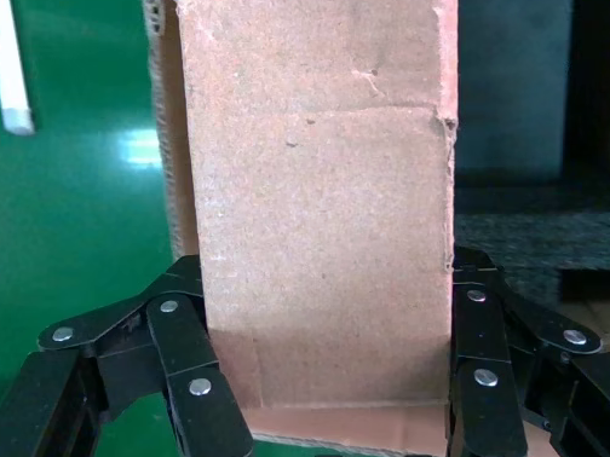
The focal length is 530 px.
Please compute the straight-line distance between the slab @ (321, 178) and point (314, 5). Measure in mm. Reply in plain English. 34 mm or so.
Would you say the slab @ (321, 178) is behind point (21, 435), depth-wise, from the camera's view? Yes.
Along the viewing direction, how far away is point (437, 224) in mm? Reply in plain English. It's about 111 mm away.
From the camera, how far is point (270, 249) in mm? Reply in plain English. About 116 mm.
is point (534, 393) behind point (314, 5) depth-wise Yes.
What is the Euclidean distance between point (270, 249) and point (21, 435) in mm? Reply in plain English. They're about 57 mm apart.
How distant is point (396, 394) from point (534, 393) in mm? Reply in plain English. 32 mm
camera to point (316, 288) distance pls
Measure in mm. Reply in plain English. 117 mm.
